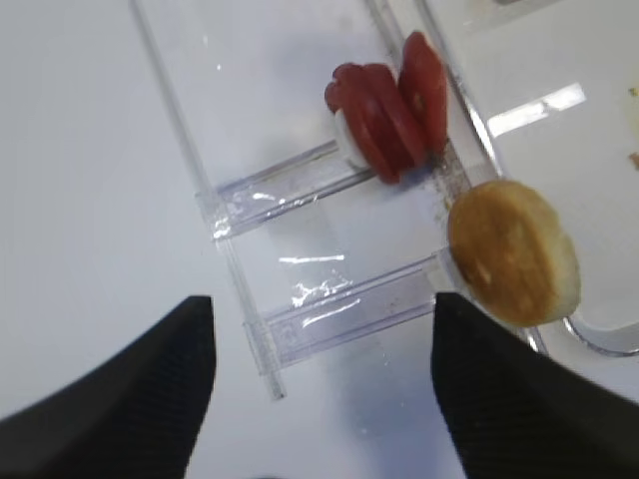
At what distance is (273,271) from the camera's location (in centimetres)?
35.0

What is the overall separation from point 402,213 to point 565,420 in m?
0.273

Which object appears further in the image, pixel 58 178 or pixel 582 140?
pixel 58 178

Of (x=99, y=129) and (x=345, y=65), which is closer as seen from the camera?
(x=345, y=65)

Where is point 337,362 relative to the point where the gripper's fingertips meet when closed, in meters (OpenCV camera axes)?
(0.011, 0.073, 0.216)

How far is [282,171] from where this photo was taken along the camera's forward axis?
354 millimetres

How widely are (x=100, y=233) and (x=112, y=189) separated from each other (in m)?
0.035

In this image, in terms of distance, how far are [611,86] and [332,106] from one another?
177mm

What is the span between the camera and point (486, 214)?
0.873 feet

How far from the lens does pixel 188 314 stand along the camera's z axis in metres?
0.104

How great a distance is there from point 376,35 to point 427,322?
0.663 feet

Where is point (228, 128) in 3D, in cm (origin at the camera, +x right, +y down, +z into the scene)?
(-6.9, -6.5, 36.4)

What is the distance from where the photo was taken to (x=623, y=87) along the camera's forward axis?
0.310 metres

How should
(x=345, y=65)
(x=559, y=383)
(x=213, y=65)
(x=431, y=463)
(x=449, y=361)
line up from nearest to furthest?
(x=559, y=383) < (x=449, y=361) < (x=345, y=65) < (x=431, y=463) < (x=213, y=65)

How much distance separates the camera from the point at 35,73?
0.400 metres

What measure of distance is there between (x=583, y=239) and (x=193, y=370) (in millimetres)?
282

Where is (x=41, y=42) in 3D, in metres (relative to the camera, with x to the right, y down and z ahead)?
(-0.227, -0.141, 0.401)

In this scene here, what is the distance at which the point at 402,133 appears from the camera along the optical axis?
27.7 cm

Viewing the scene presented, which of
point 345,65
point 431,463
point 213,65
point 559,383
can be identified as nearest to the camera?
point 559,383

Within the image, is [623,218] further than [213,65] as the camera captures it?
No

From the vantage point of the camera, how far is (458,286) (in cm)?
31.3

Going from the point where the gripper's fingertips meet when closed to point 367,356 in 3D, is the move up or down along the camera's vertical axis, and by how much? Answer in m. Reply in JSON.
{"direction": "down", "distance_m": 0.068}

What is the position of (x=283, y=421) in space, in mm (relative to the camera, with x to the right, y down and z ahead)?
(-26, 143, 343)

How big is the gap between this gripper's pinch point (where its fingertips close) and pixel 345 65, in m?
0.209

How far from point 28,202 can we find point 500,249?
0.356 meters

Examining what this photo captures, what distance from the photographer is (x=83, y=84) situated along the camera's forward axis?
1.281ft

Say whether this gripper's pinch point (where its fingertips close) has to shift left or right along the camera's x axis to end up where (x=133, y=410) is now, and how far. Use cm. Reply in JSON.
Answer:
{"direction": "left", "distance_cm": 2.9}
